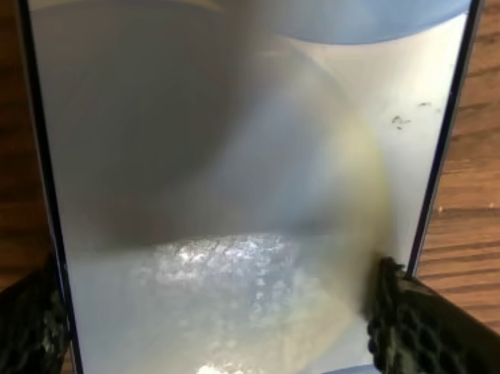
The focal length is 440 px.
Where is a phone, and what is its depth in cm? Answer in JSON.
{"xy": [247, 20], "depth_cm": 7.5}
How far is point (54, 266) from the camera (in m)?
0.090
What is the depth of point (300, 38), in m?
0.077
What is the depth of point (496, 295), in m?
0.111
